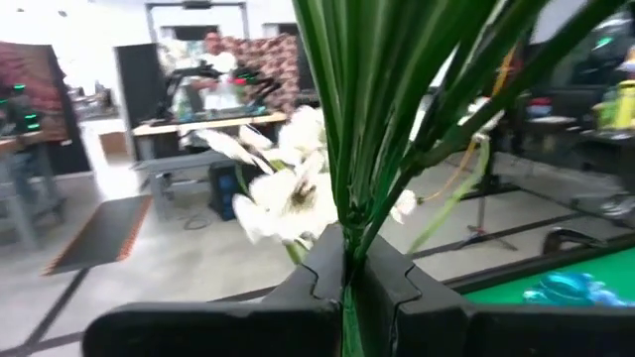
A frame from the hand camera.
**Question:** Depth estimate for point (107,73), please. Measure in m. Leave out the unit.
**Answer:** 4.292

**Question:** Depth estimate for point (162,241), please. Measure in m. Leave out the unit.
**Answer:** 2.473

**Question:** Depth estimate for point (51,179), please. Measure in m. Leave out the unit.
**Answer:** 2.899

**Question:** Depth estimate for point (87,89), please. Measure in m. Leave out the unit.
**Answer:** 4.268

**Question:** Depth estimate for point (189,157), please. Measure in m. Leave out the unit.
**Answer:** 2.809

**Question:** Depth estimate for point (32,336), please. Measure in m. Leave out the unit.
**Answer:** 1.585

